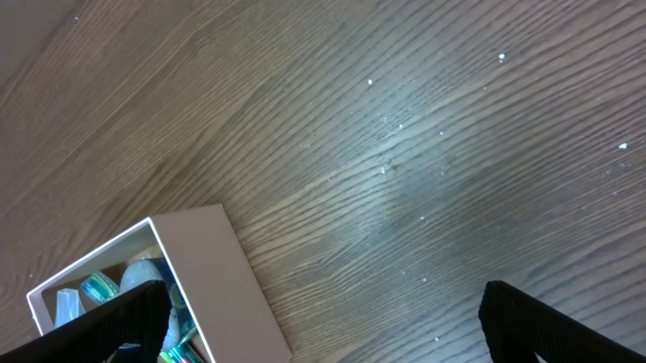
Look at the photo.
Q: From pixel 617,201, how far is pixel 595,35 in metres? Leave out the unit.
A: 0.134
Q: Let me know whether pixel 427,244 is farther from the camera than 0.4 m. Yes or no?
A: No
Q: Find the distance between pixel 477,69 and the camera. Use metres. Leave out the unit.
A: 0.287
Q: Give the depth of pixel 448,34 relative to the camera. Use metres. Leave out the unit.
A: 0.293
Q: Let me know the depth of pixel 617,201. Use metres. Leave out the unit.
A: 0.260
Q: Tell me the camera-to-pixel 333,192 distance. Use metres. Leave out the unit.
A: 0.333
